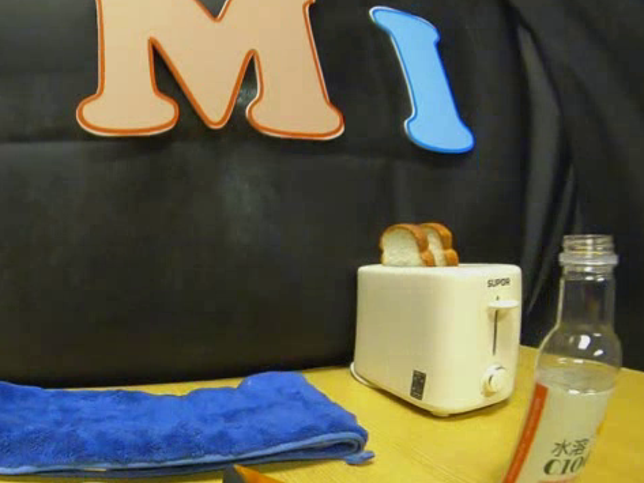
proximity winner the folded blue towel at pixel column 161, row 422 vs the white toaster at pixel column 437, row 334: the folded blue towel
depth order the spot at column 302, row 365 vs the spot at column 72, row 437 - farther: the spot at column 302, row 365
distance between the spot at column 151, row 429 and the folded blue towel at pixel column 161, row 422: 2.1 cm
